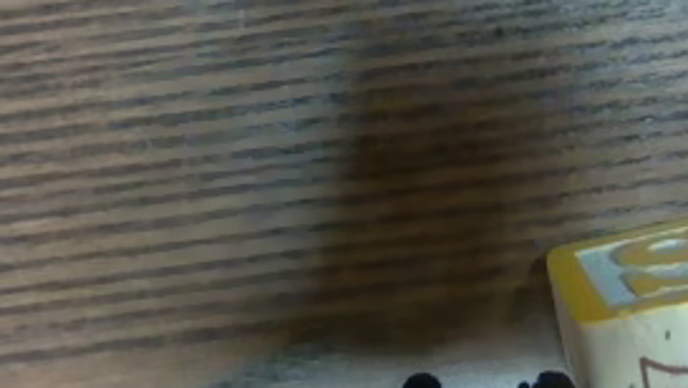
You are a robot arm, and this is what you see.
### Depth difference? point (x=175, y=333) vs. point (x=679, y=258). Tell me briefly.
The difference in camera distance, point (x=175, y=333) minus point (x=679, y=258), is 27mm.

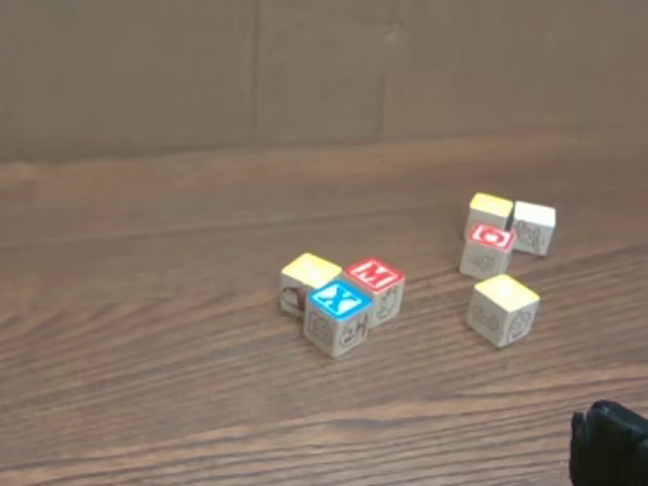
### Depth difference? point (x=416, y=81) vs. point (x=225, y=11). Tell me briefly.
The difference in camera distance, point (x=416, y=81) minus point (x=225, y=11), is 102mm.

